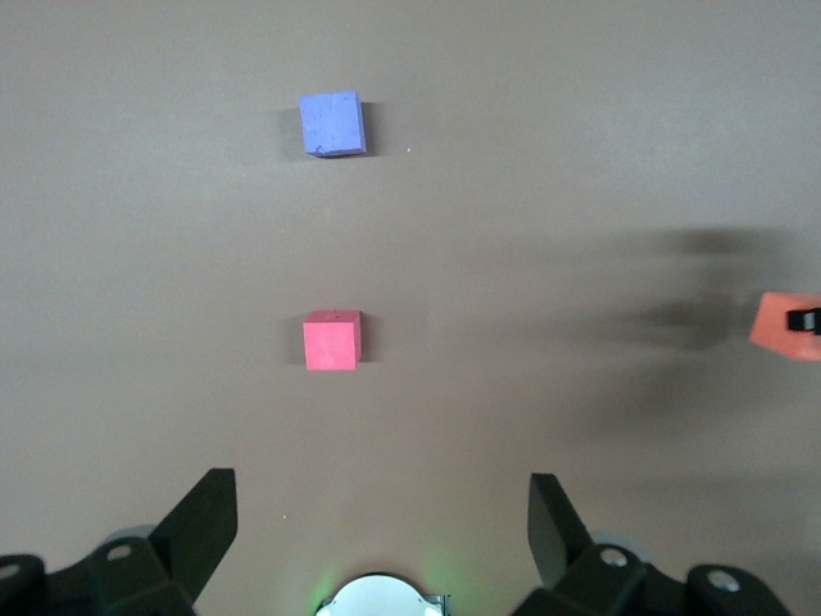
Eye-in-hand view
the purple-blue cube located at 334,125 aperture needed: 6.8 centimetres
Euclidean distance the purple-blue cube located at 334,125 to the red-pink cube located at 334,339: 24.0 centimetres
